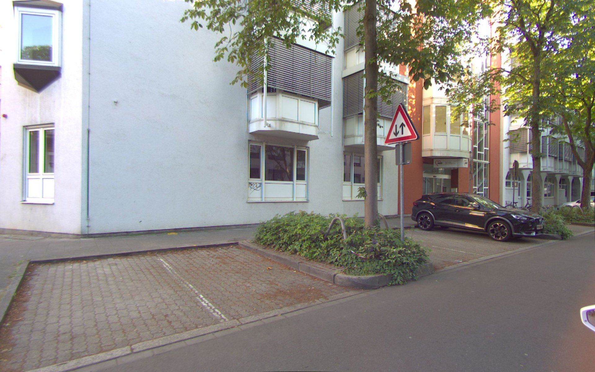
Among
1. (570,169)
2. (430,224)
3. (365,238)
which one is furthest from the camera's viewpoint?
(570,169)

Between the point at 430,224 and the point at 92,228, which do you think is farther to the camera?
the point at 430,224

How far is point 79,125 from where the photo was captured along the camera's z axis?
7.94m

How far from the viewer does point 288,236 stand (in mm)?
6921

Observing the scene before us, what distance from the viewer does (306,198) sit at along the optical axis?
40.7 feet

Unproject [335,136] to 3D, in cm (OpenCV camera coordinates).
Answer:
(157, -219, 1337)

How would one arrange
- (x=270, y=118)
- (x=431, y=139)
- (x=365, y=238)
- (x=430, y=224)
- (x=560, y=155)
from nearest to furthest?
(x=365, y=238), (x=270, y=118), (x=430, y=224), (x=431, y=139), (x=560, y=155)

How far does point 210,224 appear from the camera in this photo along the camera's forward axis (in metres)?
10.1

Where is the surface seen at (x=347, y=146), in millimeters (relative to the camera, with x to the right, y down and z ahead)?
(2185, -1823, 13827)

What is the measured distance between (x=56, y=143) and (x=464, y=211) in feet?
42.4

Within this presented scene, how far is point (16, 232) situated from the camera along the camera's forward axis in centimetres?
861

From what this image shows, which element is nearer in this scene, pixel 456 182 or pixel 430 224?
pixel 430 224

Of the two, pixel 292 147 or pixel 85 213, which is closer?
pixel 85 213

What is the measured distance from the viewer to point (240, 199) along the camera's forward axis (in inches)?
420

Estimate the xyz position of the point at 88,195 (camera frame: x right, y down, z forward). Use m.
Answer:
(-5.58, 0.18, 8.04)

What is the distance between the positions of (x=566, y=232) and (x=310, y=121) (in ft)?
34.9

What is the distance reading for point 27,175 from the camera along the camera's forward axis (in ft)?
28.6

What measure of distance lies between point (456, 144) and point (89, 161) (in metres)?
17.5

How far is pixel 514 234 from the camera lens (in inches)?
433

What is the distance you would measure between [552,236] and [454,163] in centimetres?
787

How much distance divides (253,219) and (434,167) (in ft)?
51.3

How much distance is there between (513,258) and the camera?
23.6 ft

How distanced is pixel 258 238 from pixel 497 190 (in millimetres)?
23284
